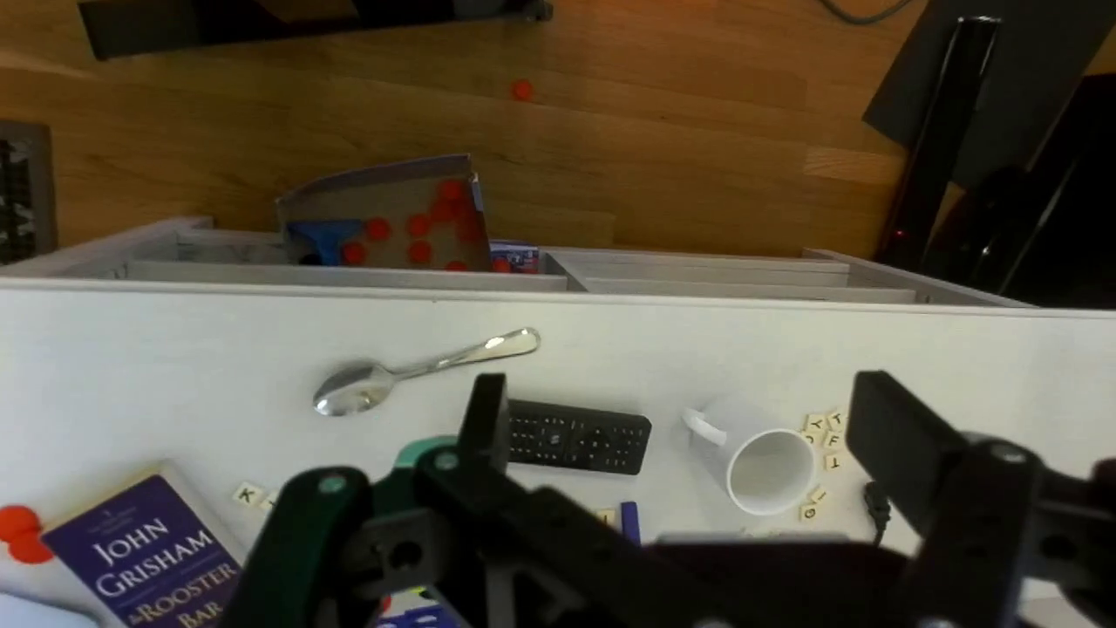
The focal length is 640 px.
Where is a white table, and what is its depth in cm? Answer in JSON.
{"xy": [697, 349], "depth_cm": 59.8}
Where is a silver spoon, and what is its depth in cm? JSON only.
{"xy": [427, 366], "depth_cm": 55.1}
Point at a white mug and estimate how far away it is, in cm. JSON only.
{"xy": [772, 472], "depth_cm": 58.7}
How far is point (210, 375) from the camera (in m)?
0.519
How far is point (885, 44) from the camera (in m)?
1.203
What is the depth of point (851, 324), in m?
0.621
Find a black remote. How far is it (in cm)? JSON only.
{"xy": [580, 436], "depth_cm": 57.4}
